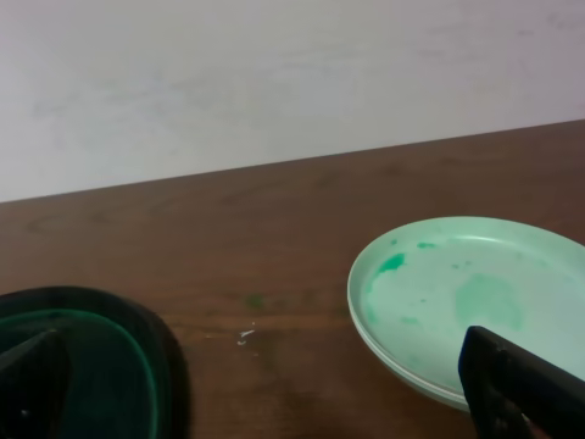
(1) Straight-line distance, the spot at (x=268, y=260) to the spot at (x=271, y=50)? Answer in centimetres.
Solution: 29.6cm
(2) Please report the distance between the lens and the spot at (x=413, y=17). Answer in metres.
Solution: 0.519m
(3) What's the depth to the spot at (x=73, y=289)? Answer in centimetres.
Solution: 38.8cm
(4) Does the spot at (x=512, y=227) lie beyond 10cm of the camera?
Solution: yes
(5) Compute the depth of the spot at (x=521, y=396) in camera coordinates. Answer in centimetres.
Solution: 7.8cm
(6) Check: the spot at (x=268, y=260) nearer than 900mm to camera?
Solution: yes
